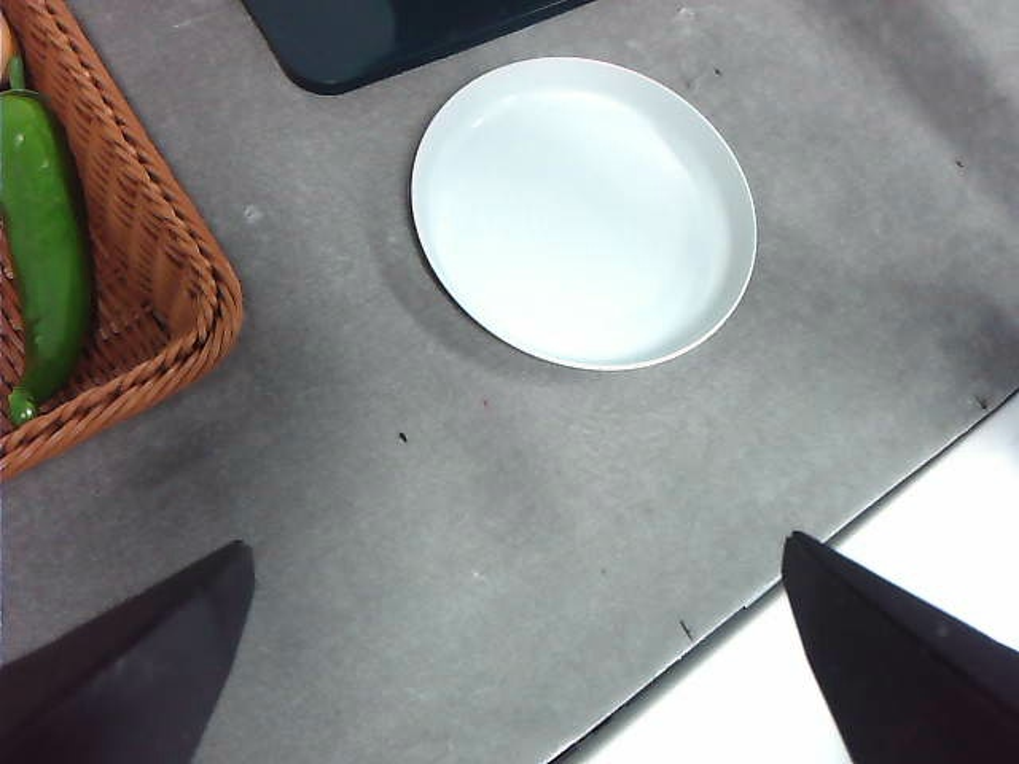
the green cucumber at column 40, row 239 z-depth: 305 millimeters
the plate at column 585, row 212 z-depth: 397 millimeters
the plate at column 585, row 212 real width: 188 millimeters
